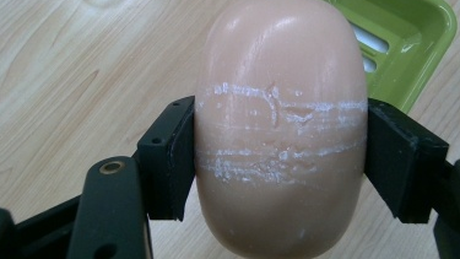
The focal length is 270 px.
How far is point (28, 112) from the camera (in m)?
0.203
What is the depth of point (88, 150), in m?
0.192
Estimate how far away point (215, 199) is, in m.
0.075
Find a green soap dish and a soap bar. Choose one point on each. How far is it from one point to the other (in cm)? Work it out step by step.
Green soap dish: pixel (400, 17), depth ≈ 17.6 cm
Soap bar: pixel (281, 103), depth ≈ 6.9 cm
Difference in the image plane ≈ 11.0 cm
Depth difference = 17.6 − 6.9 = 10.7 cm
Straight-line distance = √(difference in the image plane² + depth difference²) = √(11.0² + 10.7²) = 15.3 cm
